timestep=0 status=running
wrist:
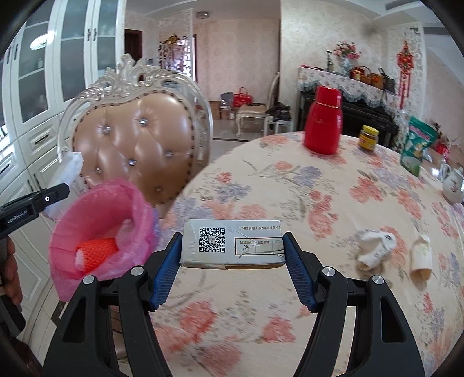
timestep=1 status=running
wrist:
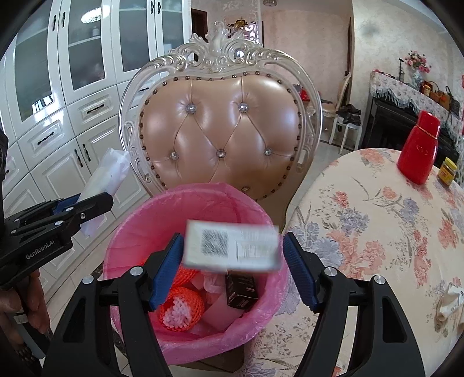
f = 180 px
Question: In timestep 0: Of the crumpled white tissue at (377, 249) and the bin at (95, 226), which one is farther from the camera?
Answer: the bin

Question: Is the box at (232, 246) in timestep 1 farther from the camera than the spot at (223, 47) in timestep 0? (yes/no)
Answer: no

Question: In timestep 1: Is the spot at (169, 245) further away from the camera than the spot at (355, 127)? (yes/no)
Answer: no

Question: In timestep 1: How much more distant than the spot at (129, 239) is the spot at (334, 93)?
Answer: 2588 mm

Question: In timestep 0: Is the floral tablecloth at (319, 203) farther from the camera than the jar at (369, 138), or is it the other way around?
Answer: the jar

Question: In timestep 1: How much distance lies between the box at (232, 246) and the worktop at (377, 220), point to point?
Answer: 333 mm

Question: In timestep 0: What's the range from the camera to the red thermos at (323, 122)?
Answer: 511 mm

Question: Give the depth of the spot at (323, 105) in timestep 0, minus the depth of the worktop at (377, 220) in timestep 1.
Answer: 223 mm

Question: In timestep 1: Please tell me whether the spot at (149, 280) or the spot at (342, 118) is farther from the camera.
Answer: the spot at (342, 118)

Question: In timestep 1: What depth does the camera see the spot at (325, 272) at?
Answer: 69 mm

